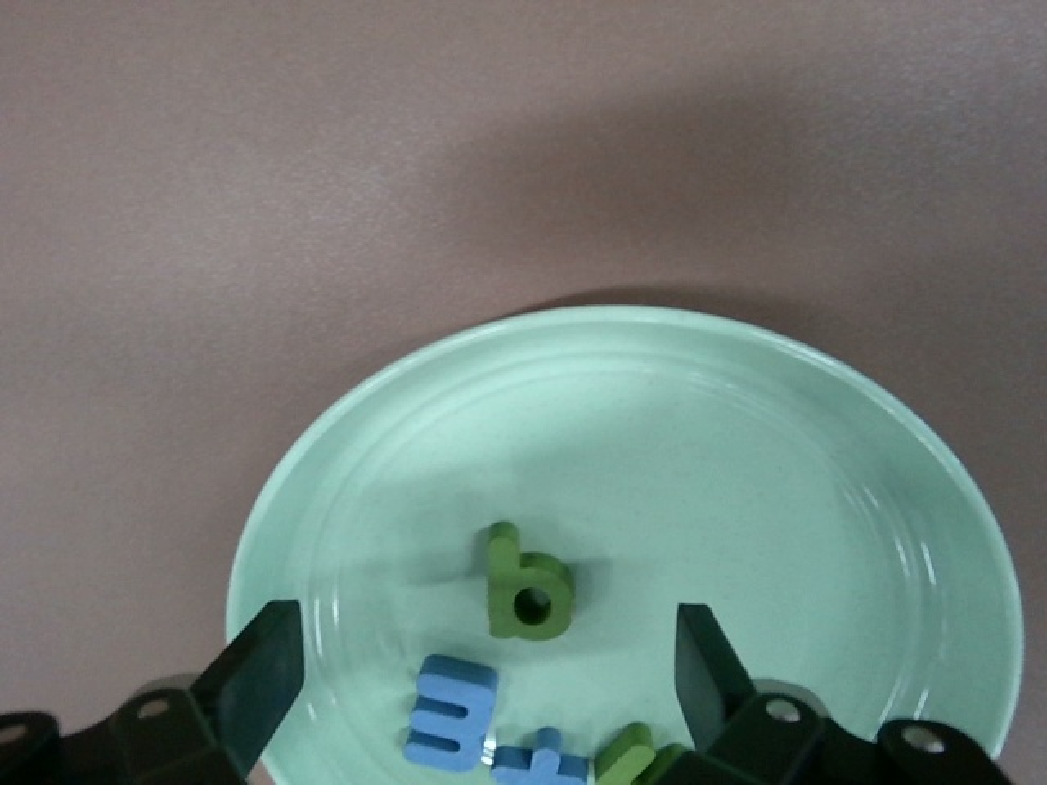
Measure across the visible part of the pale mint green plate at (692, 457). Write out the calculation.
True span ≈ 17.7 cm
Edge pixels: (235, 563), (991, 517)
Apparent span = √((991 - 235)² + (563 - 517)²) = 757 px
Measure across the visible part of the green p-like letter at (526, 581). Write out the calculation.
True span ≈ 2.3 cm
Edge pixels: (488, 581), (571, 581)
Apparent span = 571 - 488 = 83 px
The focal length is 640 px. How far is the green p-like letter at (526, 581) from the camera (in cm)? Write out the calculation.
Depth = focal length × true span / apparent span = 640 × 2.3 / 83 = 17.7 cm
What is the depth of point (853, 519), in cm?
16.6
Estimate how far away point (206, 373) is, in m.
0.174
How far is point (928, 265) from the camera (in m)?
0.153
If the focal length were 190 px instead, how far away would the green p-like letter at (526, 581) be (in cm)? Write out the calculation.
Depth = focal length × true span / apparent span = 190 × 2.3 / 83 = 5.3 cm
